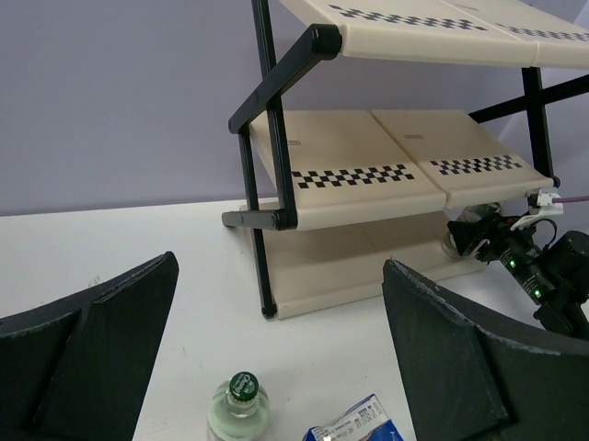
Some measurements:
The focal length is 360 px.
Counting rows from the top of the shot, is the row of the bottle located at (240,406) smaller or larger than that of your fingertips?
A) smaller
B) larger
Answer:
B)
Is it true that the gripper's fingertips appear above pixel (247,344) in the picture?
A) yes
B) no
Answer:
A)
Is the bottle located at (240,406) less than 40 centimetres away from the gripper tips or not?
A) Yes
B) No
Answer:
A)
